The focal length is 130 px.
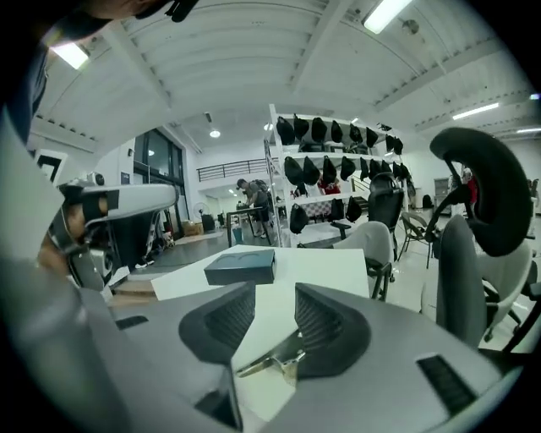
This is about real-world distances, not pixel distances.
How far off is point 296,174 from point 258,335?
1014 mm

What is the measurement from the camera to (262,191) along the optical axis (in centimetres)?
277.9

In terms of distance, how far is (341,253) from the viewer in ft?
1.677

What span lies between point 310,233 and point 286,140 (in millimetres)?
940

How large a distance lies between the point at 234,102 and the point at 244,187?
1658mm

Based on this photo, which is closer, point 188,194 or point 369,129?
point 369,129

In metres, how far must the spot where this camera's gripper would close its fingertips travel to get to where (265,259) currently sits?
0.324

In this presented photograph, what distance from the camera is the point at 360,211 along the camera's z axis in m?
1.121

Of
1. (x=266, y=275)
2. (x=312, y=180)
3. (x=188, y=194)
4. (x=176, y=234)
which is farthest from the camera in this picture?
(x=188, y=194)

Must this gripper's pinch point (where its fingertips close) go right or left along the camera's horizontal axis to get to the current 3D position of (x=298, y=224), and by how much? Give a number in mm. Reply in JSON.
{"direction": "right", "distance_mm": 225}

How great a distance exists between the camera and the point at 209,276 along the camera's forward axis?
39.2cm

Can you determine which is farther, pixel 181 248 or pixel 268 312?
pixel 181 248

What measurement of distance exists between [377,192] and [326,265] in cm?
75.2

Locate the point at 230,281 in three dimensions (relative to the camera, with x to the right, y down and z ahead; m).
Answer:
(-0.140, 0.209, 0.385)

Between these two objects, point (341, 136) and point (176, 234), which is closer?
point (341, 136)

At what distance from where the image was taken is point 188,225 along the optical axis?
440.8 centimetres

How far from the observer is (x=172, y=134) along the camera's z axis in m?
3.772

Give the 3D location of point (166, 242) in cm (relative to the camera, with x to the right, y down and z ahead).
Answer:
(-292.4, 66.3, 286.4)

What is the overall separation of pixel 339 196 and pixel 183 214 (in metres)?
5.867

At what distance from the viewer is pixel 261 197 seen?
9.083ft

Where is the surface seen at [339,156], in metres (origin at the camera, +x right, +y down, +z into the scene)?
(0.676, -0.622, 1.133)

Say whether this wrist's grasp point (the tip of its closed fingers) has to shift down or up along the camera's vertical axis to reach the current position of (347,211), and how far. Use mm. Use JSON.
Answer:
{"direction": "up", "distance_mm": 117}

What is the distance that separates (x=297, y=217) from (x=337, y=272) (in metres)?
0.690

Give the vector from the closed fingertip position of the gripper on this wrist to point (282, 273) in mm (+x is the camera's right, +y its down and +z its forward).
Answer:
(43, 147, 330)

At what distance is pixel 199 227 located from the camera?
4.582 metres

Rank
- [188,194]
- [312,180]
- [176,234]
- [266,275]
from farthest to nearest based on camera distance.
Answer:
[188,194], [176,234], [312,180], [266,275]

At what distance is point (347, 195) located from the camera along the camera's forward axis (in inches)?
46.39
